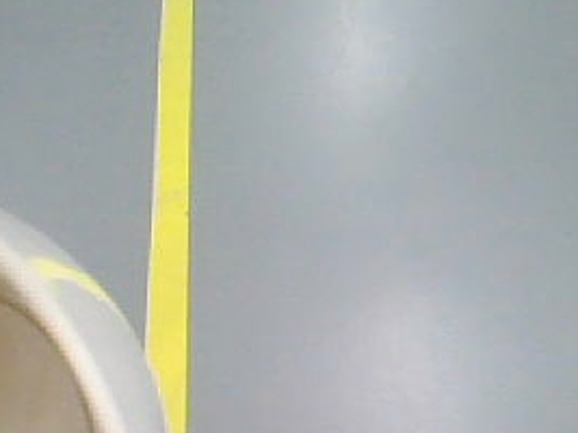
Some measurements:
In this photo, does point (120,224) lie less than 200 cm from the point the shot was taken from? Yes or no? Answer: yes
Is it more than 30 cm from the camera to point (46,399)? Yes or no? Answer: no
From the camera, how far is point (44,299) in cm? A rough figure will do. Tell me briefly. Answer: Roughly 13 cm from the viewpoint.
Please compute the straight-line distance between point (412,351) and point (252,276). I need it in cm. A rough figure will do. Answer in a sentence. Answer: I get 23 cm.
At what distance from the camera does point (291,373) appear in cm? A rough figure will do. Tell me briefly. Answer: 132 cm from the camera.
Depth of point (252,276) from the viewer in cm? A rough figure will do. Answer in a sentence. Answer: That's 143 cm.
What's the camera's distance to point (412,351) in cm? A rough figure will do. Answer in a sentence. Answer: Point (412,351) sits about 135 cm away.
